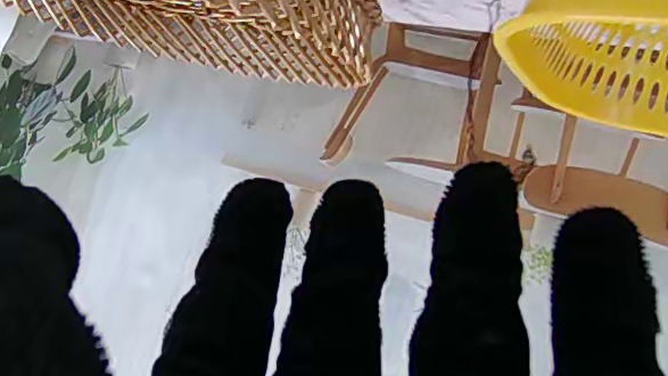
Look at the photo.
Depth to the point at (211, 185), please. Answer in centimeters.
84.0 centimeters
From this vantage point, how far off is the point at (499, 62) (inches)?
28.8 inches
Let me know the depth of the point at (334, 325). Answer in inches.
4.8 inches
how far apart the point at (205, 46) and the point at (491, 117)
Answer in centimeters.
36.8 centimeters
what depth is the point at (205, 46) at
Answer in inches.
19.5 inches
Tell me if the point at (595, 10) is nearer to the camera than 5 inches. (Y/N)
N
